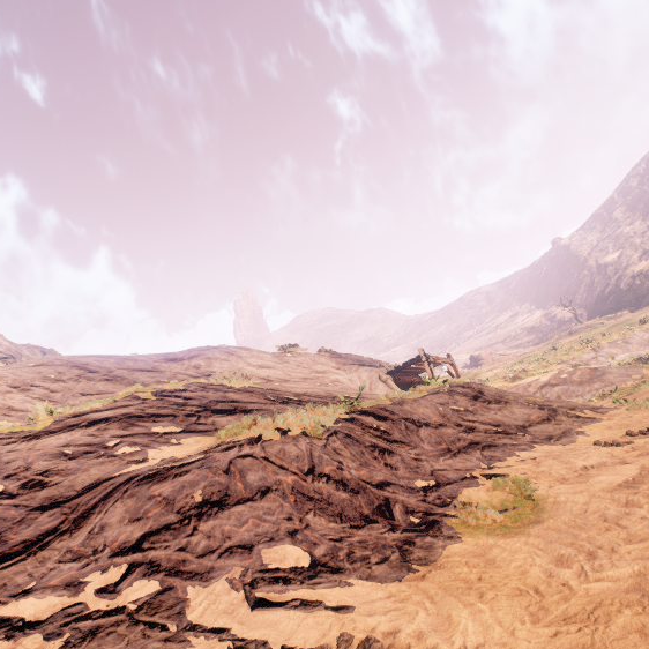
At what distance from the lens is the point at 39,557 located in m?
3.88

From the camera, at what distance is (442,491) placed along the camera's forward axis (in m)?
5.22

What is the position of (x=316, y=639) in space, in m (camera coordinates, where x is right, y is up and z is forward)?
(-0.05, -2.28, 2.55)

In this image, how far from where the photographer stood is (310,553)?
12.0ft

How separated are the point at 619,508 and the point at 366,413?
4.28 metres

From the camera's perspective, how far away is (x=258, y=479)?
4.54 m

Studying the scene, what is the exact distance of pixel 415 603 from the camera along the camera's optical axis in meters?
2.91

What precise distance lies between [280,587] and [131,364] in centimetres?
1228

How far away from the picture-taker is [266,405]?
9447 millimetres

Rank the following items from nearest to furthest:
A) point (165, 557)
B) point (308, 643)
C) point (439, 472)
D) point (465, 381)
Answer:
1. point (308, 643)
2. point (165, 557)
3. point (439, 472)
4. point (465, 381)

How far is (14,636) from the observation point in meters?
2.83

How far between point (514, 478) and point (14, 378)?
13.3 meters

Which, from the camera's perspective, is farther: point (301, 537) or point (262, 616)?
point (301, 537)

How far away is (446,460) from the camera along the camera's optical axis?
6.36 meters

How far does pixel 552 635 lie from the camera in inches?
89.4

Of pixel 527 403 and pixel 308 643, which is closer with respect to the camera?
pixel 308 643

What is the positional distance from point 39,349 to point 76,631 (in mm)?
44058

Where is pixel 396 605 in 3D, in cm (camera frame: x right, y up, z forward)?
(58, -228, 285)

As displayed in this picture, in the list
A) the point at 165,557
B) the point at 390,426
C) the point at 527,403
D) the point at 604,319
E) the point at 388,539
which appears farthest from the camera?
the point at 604,319

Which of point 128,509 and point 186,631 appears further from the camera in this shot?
point 128,509

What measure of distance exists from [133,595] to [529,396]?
1096 centimetres

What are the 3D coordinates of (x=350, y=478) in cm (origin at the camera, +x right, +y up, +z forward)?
(36, -215, 498)

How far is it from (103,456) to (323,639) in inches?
198
